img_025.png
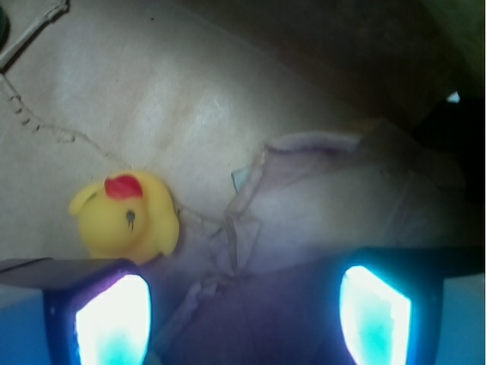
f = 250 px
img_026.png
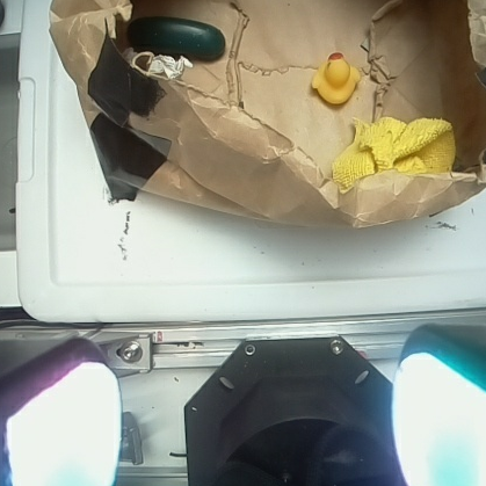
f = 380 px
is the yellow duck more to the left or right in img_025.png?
Left.
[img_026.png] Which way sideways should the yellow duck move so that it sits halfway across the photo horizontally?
Left.
